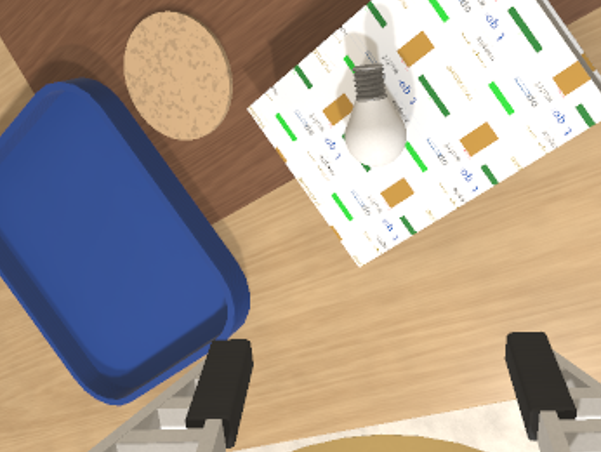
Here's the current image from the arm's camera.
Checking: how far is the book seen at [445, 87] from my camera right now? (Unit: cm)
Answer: The camera is 32.8 centimeters from the book seen at [445, 87].
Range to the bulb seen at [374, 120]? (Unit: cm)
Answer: Its depth is about 32.4 centimeters.
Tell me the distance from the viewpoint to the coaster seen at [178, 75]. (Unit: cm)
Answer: Close to 44.3 centimeters.
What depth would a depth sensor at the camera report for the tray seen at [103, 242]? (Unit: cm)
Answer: Maybe 53.8 centimeters.
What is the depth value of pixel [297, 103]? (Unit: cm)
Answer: Depth: 37.4 centimeters.
